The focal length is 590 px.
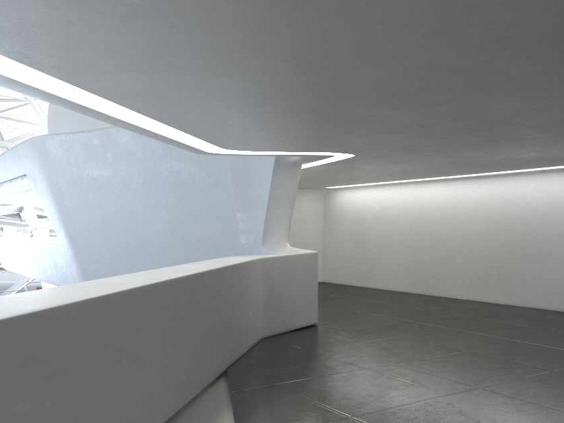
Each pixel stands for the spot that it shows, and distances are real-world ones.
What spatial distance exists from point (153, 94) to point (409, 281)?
51.0ft

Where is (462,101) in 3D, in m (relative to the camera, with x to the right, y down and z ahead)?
(2.32, -1.41, 7.55)

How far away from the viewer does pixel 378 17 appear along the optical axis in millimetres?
4413

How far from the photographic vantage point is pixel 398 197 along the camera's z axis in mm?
21058

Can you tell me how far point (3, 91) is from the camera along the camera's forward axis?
4660 centimetres

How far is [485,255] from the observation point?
58.8 ft

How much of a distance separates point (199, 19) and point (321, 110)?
3611 millimetres

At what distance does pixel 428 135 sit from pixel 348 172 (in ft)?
22.3

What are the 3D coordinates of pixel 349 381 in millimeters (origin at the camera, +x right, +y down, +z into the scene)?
(1001, 2531, 8726)

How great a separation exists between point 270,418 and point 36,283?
44186 millimetres

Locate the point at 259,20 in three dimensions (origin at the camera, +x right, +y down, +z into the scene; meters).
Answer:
(-0.17, -1.42, 4.42)

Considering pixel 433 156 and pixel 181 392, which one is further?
pixel 433 156

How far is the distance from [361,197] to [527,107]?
48.4 feet

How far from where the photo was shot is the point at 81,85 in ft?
20.3

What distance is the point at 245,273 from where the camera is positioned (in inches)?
425

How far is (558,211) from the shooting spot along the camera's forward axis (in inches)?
629

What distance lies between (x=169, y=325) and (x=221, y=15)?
4123mm

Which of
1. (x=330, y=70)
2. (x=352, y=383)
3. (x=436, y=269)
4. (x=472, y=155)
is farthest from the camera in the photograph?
(x=436, y=269)

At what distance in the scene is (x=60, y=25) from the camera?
4.44m

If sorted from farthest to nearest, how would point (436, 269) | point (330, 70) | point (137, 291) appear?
1. point (436, 269)
2. point (137, 291)
3. point (330, 70)

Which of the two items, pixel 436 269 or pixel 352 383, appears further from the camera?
pixel 436 269

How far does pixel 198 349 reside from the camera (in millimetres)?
8215

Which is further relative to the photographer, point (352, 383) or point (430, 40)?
point (352, 383)
